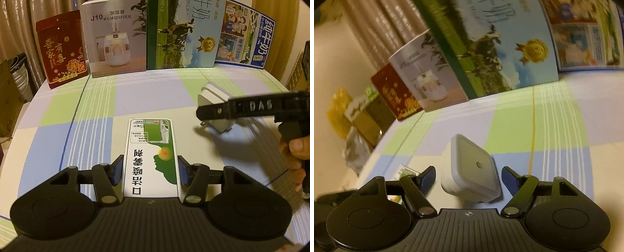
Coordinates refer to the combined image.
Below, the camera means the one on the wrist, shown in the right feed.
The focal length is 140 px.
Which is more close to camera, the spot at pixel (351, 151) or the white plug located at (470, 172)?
Going with the white plug located at (470, 172).
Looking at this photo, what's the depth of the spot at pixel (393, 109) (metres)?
About 0.392 metres.
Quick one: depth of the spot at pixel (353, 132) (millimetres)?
Close to 775 millimetres.
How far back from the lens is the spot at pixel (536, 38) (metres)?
About 0.185 metres from the camera.
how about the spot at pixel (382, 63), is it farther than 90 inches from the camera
No
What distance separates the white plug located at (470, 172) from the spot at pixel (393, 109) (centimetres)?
Somewhere around 37.5 centimetres.
